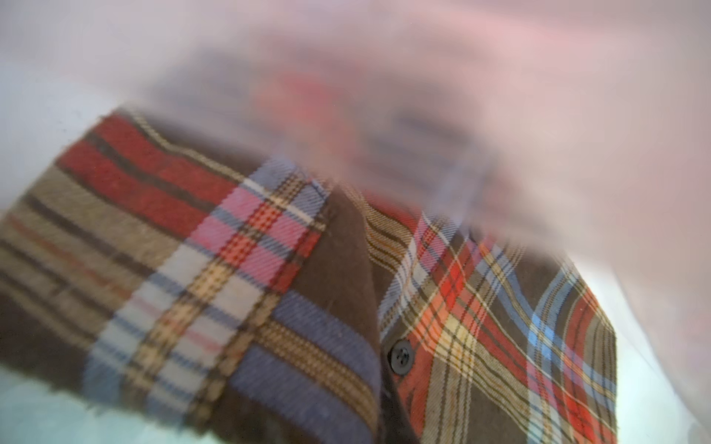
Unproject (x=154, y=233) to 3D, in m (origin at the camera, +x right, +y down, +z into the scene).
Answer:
(-0.054, 0.004, 0.067)

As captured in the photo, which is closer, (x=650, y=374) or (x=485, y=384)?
(x=485, y=384)

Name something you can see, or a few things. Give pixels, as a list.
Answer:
- shirt (269, 268)
- dark button (403, 357)

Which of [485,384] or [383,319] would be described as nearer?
[383,319]

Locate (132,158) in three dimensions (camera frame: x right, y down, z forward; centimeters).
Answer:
(-6.6, -1.6, 7.3)

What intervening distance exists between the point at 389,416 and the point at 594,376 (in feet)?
0.773

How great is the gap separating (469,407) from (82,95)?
24.2 cm

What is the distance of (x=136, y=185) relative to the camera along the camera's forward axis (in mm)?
69

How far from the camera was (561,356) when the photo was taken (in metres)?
0.180

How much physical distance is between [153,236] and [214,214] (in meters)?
0.015

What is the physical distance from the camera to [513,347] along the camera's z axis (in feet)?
0.523

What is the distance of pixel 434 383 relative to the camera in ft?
0.430

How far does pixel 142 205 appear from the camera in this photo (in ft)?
0.221

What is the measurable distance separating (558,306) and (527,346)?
2.19 inches

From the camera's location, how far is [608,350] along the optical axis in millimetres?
221

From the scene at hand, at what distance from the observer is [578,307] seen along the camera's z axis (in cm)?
21.2

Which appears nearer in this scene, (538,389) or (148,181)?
(148,181)

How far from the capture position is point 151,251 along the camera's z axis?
2.62 inches
